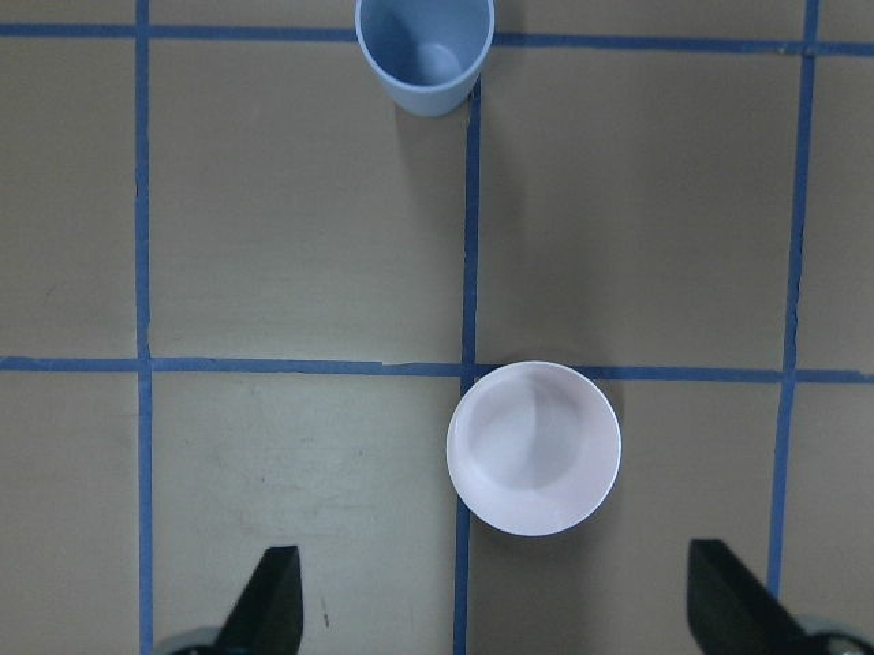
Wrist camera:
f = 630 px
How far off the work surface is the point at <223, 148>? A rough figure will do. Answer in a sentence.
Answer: It's 0.00 m up.
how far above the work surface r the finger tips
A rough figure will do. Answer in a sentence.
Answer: The tips are 0.32 m up.
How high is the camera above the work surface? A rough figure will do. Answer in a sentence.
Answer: The camera is at 0.47 m.
